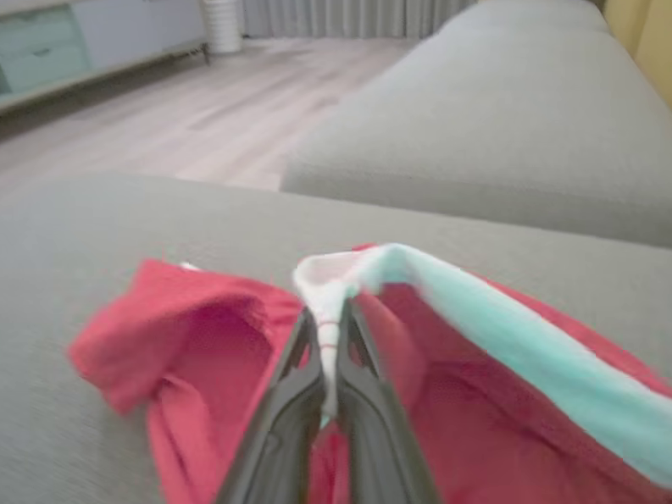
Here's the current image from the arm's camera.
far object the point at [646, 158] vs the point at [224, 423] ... The point at [646, 158]
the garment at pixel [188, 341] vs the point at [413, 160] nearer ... The garment at pixel [188, 341]
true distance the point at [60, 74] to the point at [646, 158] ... 2.473 metres
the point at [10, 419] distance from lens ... 0.210 metres
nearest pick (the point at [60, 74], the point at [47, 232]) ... The point at [47, 232]
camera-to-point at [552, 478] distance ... 0.164 metres
